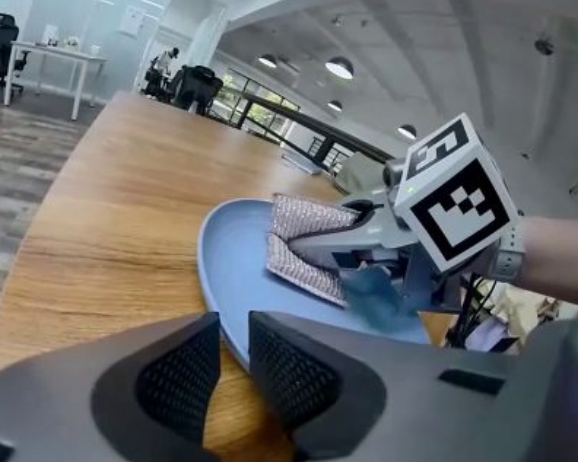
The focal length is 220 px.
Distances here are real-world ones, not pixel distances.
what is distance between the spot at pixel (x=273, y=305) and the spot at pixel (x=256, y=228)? Looks like 10.5 cm.
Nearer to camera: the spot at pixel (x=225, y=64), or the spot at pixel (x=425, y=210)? The spot at pixel (x=425, y=210), it seems.
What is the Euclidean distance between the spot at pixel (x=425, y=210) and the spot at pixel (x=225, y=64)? The distance is about 608.9 cm.
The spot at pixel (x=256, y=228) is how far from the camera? It's about 25.2 cm away.
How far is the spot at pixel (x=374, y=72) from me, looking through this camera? That's 424.5 cm.
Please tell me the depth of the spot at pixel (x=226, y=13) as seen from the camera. It's 241.8 cm away.
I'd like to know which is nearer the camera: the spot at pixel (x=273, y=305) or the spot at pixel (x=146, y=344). The spot at pixel (x=146, y=344) is nearer the lens.
